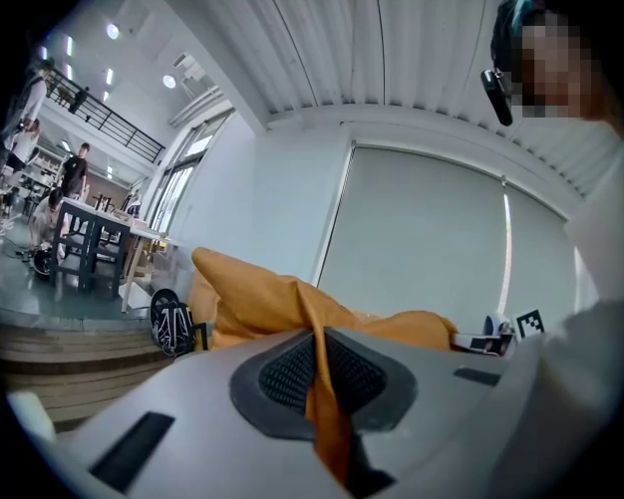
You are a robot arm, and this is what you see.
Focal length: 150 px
Q1. Is the spot at [403, 178] located more distant from the camera compared to the spot at [183, 221]?
A1. No

Q2. distance from camera to the spot at [405, 279]? Round it. Answer in a sentence.
A2. The camera sees the spot at [405, 279] at a depth of 104 cm.

Q3. Tell me the distance from the camera to the spot at [300, 251]. Round it. Answer in a sentence.
A3. Seen from the camera, the spot at [300, 251] lies at a depth of 111 cm.

Q4. What's the depth of the spot at [418, 297] in this frame? Round it. Answer in a sentence.
A4. The z-distance from the camera to the spot at [418, 297] is 98 cm.

Q5. Please tell me the depth of the spot at [436, 167] as seen from the camera. Round it. Answer in a sentence.
A5. The estimated depth of the spot at [436, 167] from the camera is 111 cm.

